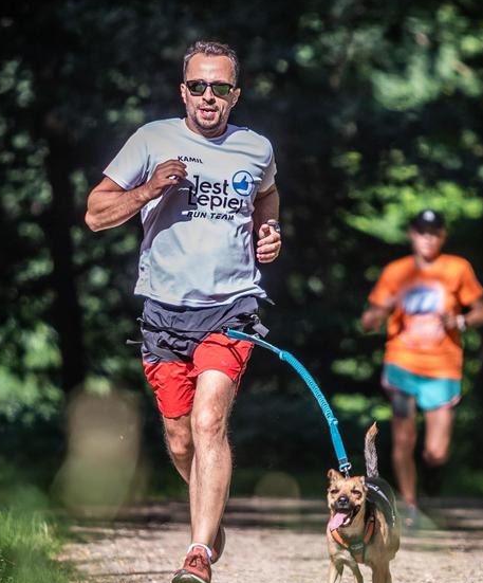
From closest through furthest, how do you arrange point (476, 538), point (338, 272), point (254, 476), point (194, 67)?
1. point (194, 67)
2. point (476, 538)
3. point (254, 476)
4. point (338, 272)

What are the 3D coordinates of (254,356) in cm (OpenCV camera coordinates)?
(14, 71, 3512)

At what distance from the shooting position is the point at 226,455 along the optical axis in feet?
41.5

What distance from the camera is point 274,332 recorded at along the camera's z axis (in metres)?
33.7

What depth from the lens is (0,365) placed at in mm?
39974

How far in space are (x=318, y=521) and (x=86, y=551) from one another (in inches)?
285

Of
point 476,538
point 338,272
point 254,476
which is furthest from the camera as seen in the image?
point 338,272

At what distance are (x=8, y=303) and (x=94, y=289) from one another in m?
2.24

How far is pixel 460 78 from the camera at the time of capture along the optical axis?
40.8 m

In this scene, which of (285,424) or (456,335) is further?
(285,424)

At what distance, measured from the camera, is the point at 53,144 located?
33291 millimetres

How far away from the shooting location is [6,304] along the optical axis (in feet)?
121

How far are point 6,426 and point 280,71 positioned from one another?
4.50m

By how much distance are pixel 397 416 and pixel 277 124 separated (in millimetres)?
11001

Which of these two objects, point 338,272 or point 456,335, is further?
point 338,272

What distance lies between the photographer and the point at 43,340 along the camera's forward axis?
40876mm

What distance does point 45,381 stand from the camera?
41.3m

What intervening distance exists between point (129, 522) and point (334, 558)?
10642mm

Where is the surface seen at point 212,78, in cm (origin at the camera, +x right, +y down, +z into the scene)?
(-11, -82, 1241)

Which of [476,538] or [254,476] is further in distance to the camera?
[254,476]

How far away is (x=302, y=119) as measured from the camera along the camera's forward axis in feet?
104

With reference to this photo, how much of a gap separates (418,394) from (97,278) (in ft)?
60.3

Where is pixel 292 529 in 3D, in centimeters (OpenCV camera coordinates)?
(36, 167, 2253)
